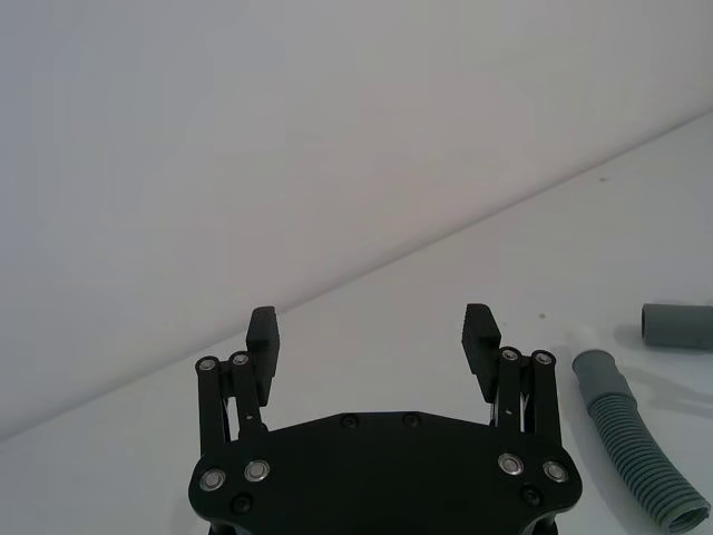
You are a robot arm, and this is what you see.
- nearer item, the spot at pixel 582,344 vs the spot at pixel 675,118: spot at pixel 582,344
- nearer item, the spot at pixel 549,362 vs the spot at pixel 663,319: spot at pixel 549,362
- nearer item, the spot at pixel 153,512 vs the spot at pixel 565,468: spot at pixel 565,468
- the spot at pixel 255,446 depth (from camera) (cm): 10.3
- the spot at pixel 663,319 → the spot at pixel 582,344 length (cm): 5.5
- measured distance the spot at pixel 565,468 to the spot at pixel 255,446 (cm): 7.2
